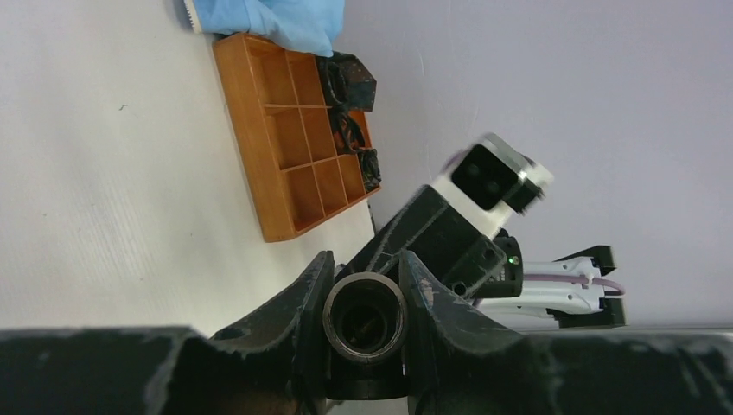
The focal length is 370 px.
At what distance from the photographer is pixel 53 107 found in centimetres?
28.9

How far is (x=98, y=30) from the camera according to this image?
331 millimetres

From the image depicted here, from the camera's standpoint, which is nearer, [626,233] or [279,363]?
[279,363]

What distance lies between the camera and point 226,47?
0.45 m

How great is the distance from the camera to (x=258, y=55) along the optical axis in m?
0.51

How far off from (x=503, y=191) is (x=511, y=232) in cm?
62.2

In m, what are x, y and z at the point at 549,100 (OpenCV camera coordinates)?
(0.355, -0.217, 0.746)

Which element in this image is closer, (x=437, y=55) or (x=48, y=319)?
(x=48, y=319)

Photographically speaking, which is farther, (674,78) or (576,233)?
(576,233)

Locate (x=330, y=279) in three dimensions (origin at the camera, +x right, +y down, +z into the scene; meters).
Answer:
(-0.013, 0.022, 0.117)

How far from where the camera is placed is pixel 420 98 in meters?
0.82

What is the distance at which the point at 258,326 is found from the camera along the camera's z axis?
0.07 meters

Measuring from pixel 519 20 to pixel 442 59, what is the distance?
16.0cm

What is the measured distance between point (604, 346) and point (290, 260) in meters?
0.54

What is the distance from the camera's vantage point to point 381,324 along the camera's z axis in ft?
0.38

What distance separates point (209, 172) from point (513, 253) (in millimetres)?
336

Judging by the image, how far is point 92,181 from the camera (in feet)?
1.01

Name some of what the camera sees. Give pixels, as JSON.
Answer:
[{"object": "orange compartment tray", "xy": [279, 148]}]
